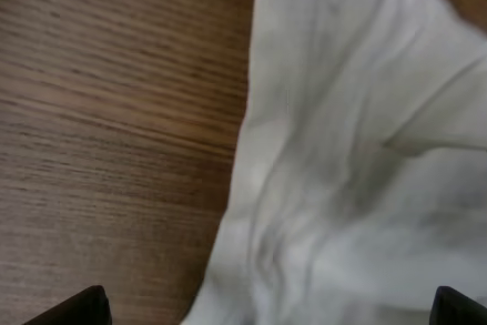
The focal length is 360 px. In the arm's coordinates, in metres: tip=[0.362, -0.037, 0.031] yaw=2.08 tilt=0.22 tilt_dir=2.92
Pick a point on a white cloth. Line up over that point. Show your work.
White cloth: at (409, 191)
Where the gripper would land: (253, 231)
Offset right in the picture ≈ 0.062 m
Offset up in the picture ≈ 0.013 m
Picture right, in the arm's axes = (cos(yaw), sin(yaw)) = (cos(2.08), sin(2.08)) = (-0.487, 0.873)
Picture up, in the arm's axes = (-sin(yaw), cos(yaw)) = (-0.873, -0.487)
Move = offset right × picture right + offset up × picture up = 0.062 × (-0.487, 0.873) + 0.013 × (-0.873, -0.487) = (-0.042, 0.048) m
New position = tip + move = (0.362, -0.037) + (-0.042, 0.048) = (0.320, 0.011) m
Distance to move = √((-0.042)² + 0.048²) = 0.064 m
Lined up before the move (within 0.02 m)? 0.064 ≥ 0.02, so no
